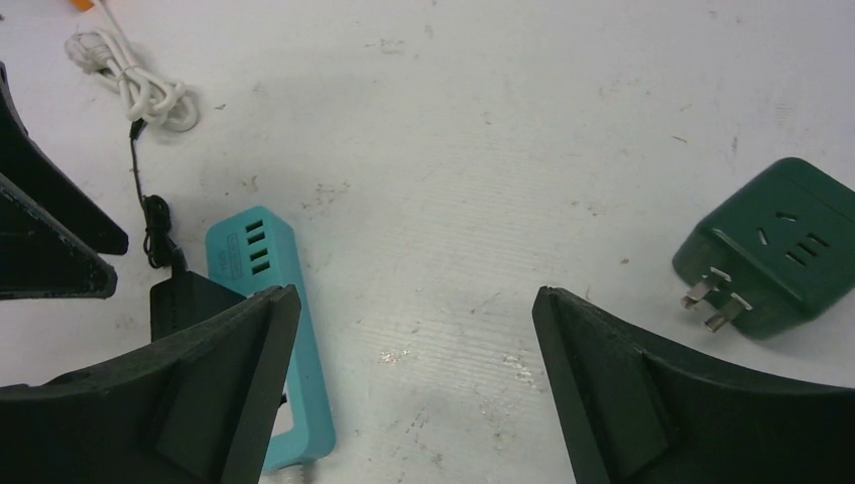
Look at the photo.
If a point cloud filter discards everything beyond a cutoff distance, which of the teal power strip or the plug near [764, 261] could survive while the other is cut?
the plug
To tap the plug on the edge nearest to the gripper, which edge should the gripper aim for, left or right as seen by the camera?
left
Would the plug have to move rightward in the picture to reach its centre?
no
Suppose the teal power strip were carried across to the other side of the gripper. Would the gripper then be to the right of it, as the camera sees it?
no
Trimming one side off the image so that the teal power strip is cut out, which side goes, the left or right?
left
